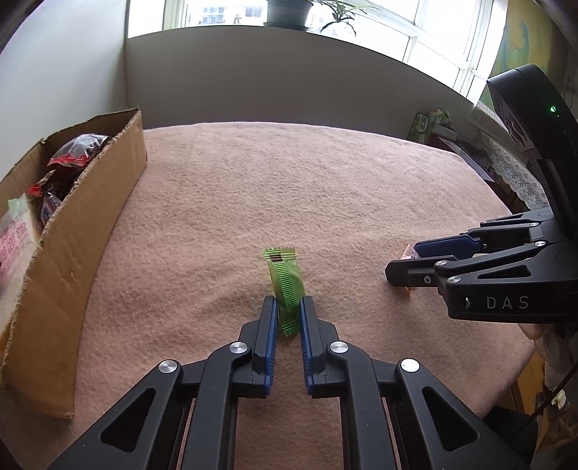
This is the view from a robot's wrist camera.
Depth of the spot at 273,165 from the viewer? Tell me briefly.
=> Roughly 223mm from the viewpoint.
Quick one: depth of the green crinkled snack packet at pixel 285,283? Tell me briefly.
=> Approximately 116mm.
Who is nearer to the camera, the spot at 129,303 or the spot at 318,427? Answer in a sentence.
=> The spot at 318,427 is closest.
Could you check if the spot at 422,303 is closer to the camera than 300mm?
=> Yes.
If you measured from the camera, would the spot at 133,308 or the spot at 381,278 be closer? Tell me briefly.
=> Going with the spot at 133,308.
What distance is the spot at 400,269 from the camera at? Answer in a sentence.
=> That's 131mm.
How far does the green crinkled snack packet at pixel 285,283 sit from the spot at 422,303? Tell me briefly.
=> About 102mm apart.
What's the distance between the spot at 381,278 and the spot at 133,308? Tell me briefly.
=> Somewhere around 158mm.
